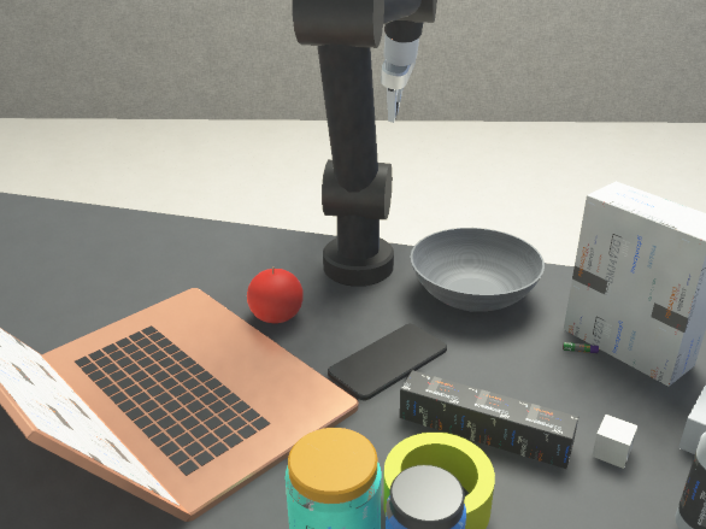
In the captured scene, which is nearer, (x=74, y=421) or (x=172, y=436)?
(x=74, y=421)

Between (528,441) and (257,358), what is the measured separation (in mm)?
350

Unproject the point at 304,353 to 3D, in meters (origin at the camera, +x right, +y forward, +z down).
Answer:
(-0.064, 0.943, 0.117)

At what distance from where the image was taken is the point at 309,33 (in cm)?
80.8

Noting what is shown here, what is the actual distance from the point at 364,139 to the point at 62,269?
53.9 centimetres

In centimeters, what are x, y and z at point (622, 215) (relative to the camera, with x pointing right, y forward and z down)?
(31.8, 84.8, -5.8)

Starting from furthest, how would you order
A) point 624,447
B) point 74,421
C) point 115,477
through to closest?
point 624,447, point 74,421, point 115,477

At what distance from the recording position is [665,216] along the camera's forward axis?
0.83 meters

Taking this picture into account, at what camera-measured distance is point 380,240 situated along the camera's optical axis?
3.709 ft

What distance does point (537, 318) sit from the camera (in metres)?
1.00

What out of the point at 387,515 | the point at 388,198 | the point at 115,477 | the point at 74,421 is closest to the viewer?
the point at 387,515

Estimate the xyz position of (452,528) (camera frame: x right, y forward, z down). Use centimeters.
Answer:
(7.6, 55.1, 20.2)

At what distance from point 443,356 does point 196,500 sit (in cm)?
36.8

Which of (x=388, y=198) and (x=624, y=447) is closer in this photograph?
(x=624, y=447)

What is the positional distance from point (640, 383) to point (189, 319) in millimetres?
593

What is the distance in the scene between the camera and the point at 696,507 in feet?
2.20

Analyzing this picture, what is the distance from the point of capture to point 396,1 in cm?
95.0

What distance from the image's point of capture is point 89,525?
0.71 meters

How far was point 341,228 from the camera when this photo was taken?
1065 millimetres

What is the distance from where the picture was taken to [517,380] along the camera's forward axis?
2.930 feet

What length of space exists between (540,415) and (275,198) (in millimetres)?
2275

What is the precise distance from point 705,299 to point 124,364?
70.9cm

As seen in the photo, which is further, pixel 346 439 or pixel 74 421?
pixel 74 421
